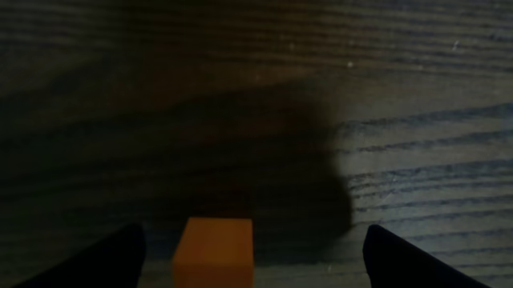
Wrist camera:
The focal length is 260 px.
**Question:** Left or right of the gripper: the orange cube located at <214, 252>?
**Answer:** The side of the gripper that the orange cube located at <214, 252> is on is the left.

